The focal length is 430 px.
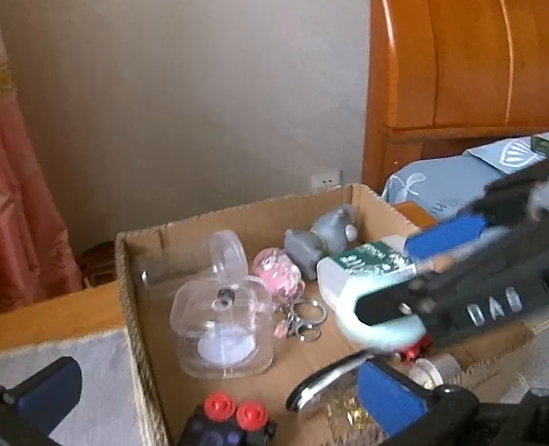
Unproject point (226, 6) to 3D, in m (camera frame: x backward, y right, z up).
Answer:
(-0.791, -0.084, 0.447)

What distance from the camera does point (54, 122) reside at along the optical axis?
0.78 m

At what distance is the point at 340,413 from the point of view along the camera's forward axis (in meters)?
0.27

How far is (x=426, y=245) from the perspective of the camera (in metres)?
0.25

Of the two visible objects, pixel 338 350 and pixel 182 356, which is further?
pixel 338 350

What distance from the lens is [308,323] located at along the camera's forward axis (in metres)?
0.34

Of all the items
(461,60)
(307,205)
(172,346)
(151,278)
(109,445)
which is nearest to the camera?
(109,445)

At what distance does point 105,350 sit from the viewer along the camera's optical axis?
331mm

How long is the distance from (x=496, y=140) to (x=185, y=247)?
0.86 metres

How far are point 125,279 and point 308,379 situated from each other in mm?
154

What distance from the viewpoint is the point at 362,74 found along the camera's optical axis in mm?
974

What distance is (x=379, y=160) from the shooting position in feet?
2.95

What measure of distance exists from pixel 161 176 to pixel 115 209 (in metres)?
0.13

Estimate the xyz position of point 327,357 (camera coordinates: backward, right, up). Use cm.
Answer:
(-31.5, 4.2, -10.2)

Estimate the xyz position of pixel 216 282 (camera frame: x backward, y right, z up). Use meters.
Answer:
(-0.330, -0.046, -0.047)

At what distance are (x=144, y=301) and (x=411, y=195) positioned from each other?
607 mm

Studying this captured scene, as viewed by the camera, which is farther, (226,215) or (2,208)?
(2,208)

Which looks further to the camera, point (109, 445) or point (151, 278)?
point (151, 278)

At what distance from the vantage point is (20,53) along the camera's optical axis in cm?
68.0

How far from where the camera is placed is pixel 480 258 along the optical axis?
5.95 inches

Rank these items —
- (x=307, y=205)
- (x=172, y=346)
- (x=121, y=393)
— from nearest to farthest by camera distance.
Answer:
(x=121, y=393)
(x=172, y=346)
(x=307, y=205)

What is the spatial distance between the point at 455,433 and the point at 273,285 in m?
0.30

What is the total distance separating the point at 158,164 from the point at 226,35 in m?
0.32
